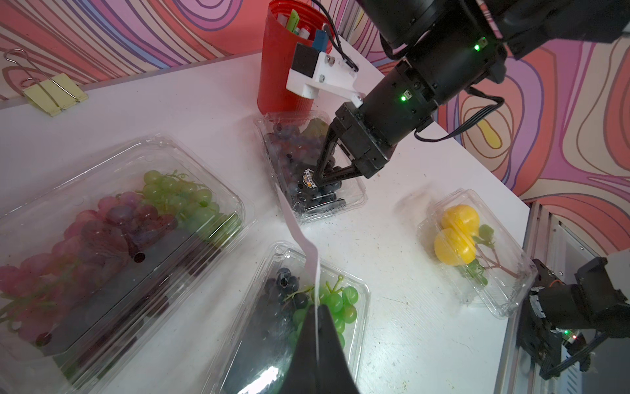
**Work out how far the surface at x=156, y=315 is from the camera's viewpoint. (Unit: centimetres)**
20.5

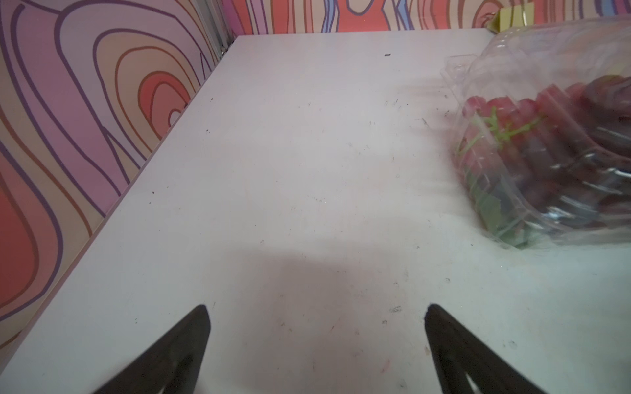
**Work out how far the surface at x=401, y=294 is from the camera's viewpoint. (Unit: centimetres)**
15.9

